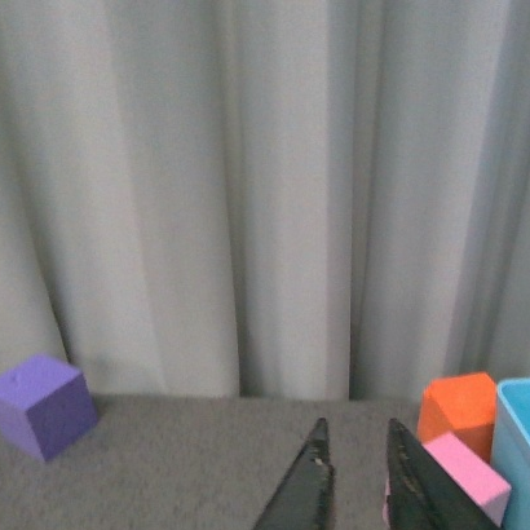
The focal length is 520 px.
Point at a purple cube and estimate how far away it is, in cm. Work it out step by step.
Location: (40, 406)
Endpoints: (0, 431), (84, 383)
Apparent span = sqrt((84 - 0)^2 + (431 - 383)^2) = 97 px
Actual span: about 8.9 cm
Distance = focal length * actual span / apparent span = 520 * 8.9 / 97 = 47.7 cm
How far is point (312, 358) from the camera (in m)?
0.516
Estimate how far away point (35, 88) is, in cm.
41.2
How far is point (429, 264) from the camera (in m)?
0.487
